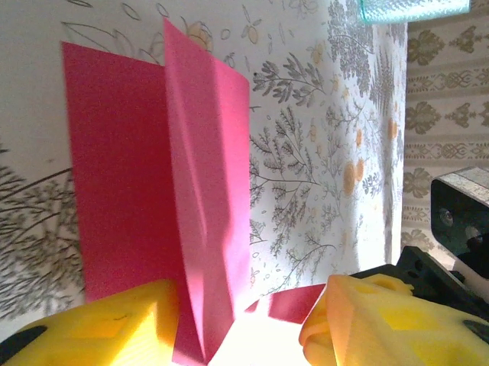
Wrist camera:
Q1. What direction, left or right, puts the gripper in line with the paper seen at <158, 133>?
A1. left

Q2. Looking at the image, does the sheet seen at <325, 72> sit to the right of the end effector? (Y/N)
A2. Y.

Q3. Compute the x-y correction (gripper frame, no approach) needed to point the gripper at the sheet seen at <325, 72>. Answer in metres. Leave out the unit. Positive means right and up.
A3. (0.065, 0.046)

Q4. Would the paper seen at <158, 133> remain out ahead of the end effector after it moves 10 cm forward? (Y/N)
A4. N.

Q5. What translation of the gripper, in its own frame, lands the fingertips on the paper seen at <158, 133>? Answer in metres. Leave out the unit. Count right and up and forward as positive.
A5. (-0.039, 0.037, 0.050)

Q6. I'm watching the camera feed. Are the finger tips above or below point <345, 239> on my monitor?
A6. Below.

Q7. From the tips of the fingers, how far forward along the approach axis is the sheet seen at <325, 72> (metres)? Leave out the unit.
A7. 0.205

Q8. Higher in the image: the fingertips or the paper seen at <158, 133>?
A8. The paper seen at <158, 133>.

